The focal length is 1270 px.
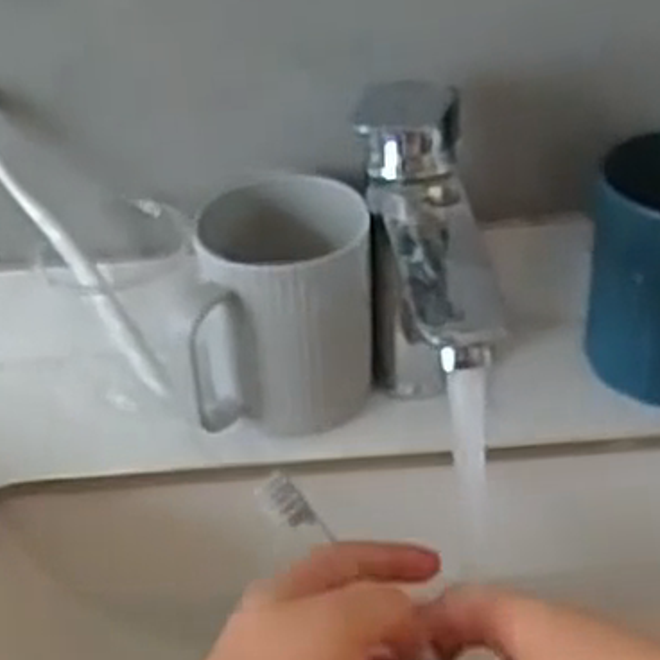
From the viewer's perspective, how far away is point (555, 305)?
2.197ft

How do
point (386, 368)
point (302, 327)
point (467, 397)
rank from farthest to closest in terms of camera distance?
1. point (386, 368)
2. point (302, 327)
3. point (467, 397)

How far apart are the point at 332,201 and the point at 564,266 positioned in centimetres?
12.7

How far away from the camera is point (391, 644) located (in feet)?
1.660

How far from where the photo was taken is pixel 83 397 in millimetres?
659

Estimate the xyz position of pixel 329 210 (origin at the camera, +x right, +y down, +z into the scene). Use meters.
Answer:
(-0.001, -0.058, 0.627)

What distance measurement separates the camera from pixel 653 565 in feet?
2.470

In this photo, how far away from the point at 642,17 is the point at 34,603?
42.4cm

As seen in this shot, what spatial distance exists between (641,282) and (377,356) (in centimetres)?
12.9

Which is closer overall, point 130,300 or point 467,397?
point 467,397

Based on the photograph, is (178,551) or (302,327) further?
(178,551)

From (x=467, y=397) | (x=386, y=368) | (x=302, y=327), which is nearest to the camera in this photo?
(x=467, y=397)

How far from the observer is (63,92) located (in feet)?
2.053

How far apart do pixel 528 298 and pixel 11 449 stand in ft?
0.908

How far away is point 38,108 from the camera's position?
24.20 inches

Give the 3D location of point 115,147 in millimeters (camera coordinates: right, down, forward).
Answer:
(-107, -91, 632)

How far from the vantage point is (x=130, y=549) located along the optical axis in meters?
0.651

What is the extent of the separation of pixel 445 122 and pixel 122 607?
0.294 m

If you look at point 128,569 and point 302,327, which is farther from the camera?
point 128,569

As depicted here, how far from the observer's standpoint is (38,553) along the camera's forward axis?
0.621 m

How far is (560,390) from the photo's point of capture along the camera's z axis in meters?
0.653

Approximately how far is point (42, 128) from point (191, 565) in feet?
0.786

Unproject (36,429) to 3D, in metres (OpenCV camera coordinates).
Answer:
(-0.150, 0.051, 0.639)
